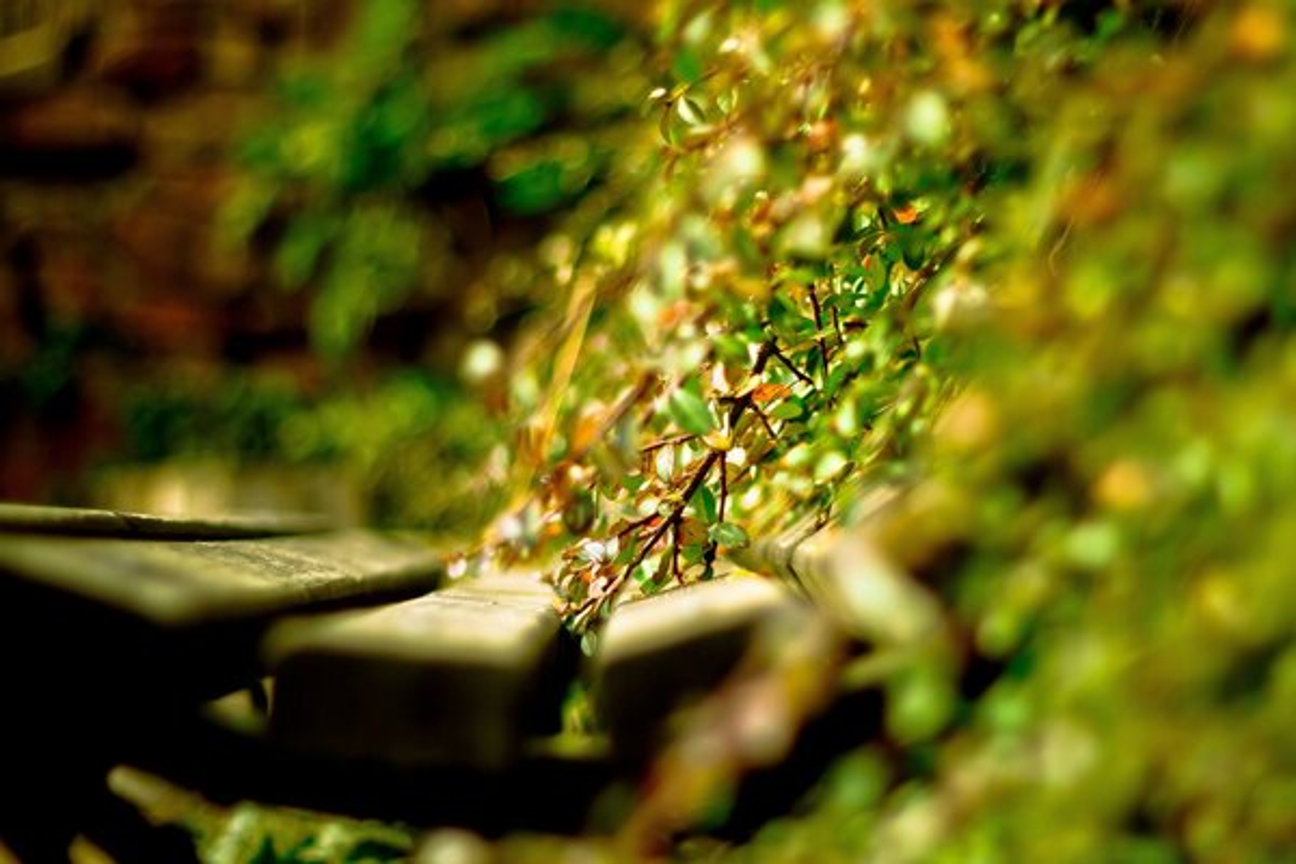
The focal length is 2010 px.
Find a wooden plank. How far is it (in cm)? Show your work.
Location: (426, 677)
Endpoints: (275, 700), (562, 655)
Size in pixels = sqrt((562 - 275)^2 + (700 - 655)^2) = 291 px
Physical size ≈ 7.5 cm
Depth = focal length * physical size / size in pixels = 2010 * 7.5 / 291 = 51.8 cm
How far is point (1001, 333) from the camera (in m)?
0.483
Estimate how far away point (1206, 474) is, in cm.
44.9
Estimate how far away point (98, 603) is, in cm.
50.9
